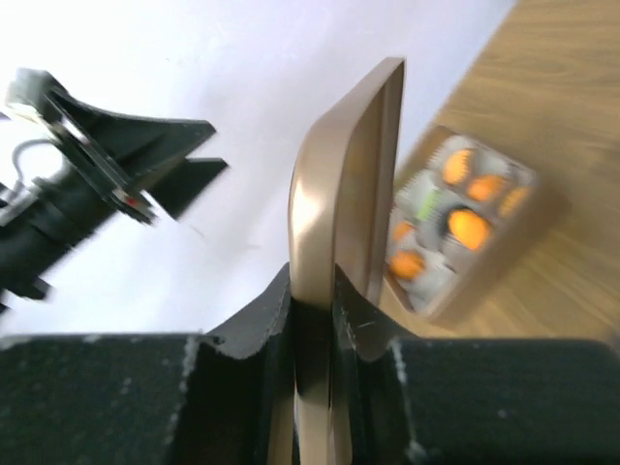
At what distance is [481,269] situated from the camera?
372mm

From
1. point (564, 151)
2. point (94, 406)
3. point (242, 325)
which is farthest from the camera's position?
point (564, 151)

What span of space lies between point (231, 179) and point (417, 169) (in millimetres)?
292

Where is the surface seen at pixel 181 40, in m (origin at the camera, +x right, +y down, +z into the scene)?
(-0.175, -0.256, 0.496)

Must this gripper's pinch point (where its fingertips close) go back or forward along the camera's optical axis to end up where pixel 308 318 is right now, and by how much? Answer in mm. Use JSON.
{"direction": "back", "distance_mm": 36}

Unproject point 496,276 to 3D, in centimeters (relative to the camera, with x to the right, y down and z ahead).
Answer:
(18.0, 4.2, 37.2)

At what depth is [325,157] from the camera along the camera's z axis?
109 mm

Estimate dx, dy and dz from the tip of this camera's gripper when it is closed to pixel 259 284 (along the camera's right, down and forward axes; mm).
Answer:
(-103, 78, 565)

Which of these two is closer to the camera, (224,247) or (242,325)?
(242,325)

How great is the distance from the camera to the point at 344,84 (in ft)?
1.875

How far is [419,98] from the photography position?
60.6cm

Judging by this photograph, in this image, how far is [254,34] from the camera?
0.512m

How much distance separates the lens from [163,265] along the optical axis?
25.68 inches

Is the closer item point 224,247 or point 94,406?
point 94,406

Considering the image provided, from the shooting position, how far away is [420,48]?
570 millimetres

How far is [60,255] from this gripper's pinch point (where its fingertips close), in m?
0.278

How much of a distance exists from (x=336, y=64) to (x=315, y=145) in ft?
1.629

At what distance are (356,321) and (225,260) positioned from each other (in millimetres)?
597

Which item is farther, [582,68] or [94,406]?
[582,68]

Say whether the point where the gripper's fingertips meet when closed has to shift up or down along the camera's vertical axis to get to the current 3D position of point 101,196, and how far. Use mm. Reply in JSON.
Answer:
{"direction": "up", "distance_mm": 48}

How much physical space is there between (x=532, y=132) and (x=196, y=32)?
1.431 ft

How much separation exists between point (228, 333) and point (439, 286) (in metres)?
0.377

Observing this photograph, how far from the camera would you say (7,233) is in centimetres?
30.2

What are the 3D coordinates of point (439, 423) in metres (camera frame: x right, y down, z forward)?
(0.011, 0.017, 0.034)

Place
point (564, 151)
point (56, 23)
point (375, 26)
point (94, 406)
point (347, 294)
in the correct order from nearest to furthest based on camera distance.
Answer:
point (94, 406), point (347, 294), point (564, 151), point (56, 23), point (375, 26)

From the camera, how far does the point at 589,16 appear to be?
424 millimetres

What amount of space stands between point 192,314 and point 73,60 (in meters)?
0.448
